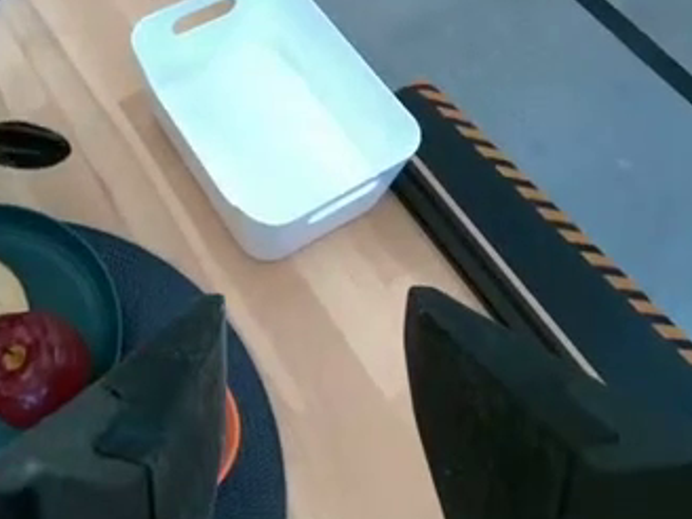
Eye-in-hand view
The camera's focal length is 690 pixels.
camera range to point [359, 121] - 52cm
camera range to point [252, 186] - 52cm
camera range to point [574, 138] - 165cm
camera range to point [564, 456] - 7cm
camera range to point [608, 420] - 7cm
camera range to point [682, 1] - 190cm
